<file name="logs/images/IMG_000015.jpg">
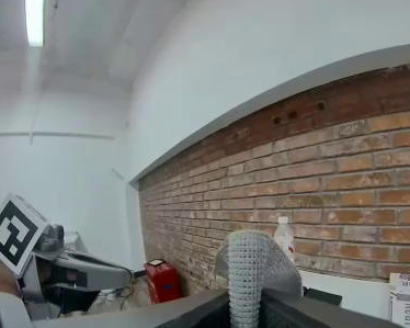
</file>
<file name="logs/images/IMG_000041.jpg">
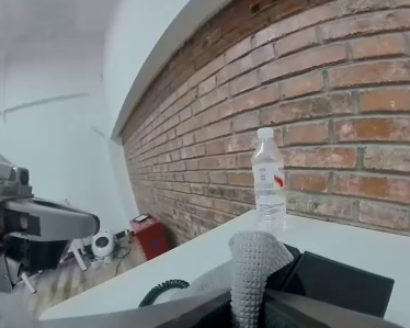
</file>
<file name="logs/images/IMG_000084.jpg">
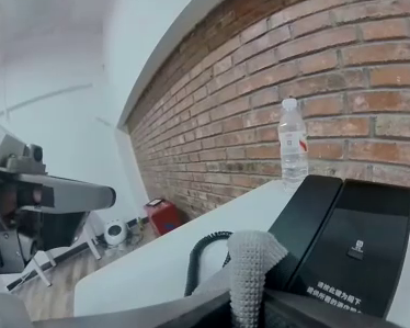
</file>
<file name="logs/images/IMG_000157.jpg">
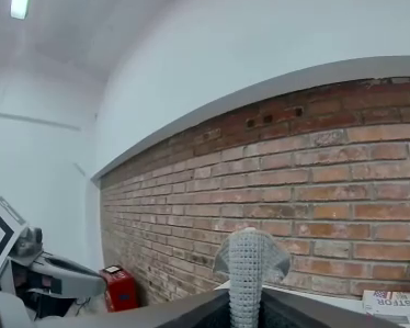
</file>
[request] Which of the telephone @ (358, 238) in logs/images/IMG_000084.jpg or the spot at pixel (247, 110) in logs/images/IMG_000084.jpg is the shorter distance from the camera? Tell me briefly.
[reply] The telephone @ (358, 238) in logs/images/IMG_000084.jpg.
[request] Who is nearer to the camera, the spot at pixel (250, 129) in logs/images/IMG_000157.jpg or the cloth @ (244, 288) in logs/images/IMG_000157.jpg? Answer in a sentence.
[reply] It's the cloth @ (244, 288) in logs/images/IMG_000157.jpg.
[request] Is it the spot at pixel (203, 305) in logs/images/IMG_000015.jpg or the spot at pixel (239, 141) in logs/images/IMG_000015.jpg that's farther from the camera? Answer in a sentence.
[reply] The spot at pixel (239, 141) in logs/images/IMG_000015.jpg is the farther one.
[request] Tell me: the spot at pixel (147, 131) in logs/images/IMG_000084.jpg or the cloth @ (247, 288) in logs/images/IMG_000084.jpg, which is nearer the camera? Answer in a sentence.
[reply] The cloth @ (247, 288) in logs/images/IMG_000084.jpg is closest.
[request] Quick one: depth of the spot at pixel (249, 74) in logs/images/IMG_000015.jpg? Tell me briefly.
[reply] Roughly 0.65 meters.
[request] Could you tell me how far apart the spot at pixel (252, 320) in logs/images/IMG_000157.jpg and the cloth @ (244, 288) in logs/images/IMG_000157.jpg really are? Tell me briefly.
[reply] Close to 0.02 meters.
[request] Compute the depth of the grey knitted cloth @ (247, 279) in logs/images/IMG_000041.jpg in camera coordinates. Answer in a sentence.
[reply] I'd say 0.07 meters.
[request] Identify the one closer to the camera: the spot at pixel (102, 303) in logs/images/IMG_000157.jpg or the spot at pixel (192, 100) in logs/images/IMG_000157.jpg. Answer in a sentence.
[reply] The spot at pixel (192, 100) in logs/images/IMG_000157.jpg is closer to the camera.
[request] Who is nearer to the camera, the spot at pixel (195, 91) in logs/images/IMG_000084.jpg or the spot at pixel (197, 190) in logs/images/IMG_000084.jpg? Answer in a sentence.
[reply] The spot at pixel (195, 91) in logs/images/IMG_000084.jpg sits closer.
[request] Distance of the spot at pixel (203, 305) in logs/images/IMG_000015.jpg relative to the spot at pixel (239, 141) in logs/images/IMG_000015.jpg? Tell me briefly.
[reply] Somewhere around 0.84 meters.
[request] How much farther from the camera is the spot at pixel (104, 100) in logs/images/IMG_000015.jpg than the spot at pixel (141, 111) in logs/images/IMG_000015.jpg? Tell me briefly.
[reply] Close to 0.68 meters.
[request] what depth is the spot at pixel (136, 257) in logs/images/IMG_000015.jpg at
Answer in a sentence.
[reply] The depth is 2.28 meters.
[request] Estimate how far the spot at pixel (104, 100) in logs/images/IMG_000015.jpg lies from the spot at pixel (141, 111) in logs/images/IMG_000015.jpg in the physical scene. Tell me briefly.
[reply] Straight line: 1.25 meters.
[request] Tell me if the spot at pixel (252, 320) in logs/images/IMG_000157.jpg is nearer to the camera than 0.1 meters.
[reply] Yes
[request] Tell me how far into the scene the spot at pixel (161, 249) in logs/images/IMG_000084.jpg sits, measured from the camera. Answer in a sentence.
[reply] I'd say 0.28 meters.
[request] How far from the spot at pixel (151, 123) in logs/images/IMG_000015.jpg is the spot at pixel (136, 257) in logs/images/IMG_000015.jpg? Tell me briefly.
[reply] Roughly 1.96 meters in a straight line.
